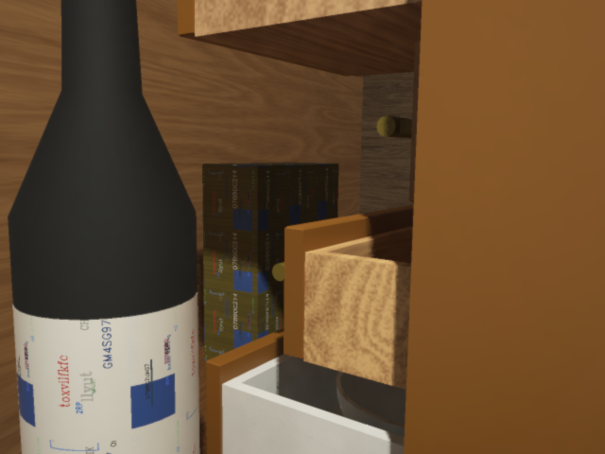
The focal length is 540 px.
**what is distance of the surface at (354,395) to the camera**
about 15.0 in

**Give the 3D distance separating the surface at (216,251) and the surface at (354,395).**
about 7.2 in

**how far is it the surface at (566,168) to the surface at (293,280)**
about 5.8 in

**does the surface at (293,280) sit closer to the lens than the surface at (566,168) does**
no

